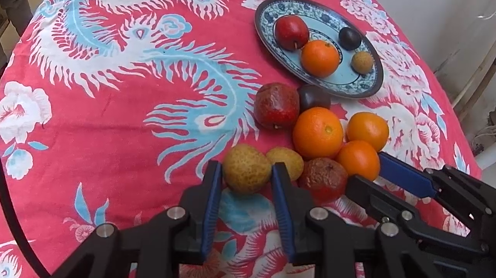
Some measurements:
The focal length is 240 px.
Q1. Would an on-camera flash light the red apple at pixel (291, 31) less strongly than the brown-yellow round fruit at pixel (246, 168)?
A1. yes

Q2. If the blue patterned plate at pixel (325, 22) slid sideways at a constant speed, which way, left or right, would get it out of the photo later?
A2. left

